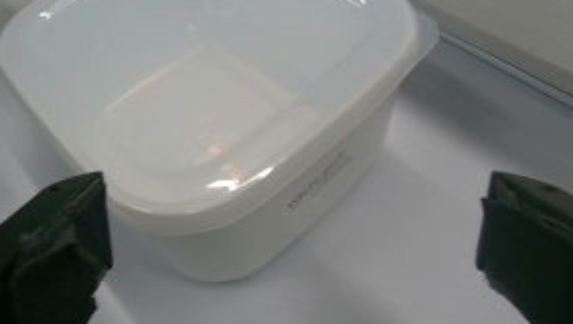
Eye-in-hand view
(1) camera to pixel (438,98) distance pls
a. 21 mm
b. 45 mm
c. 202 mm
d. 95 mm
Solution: c.
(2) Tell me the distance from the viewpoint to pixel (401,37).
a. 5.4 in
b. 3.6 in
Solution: a.
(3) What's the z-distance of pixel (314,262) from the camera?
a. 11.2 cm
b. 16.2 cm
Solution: b.
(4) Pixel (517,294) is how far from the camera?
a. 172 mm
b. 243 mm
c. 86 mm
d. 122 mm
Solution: c.
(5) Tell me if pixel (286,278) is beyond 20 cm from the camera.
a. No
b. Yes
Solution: a.
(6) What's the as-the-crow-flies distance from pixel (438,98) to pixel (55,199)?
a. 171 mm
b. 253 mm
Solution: a.
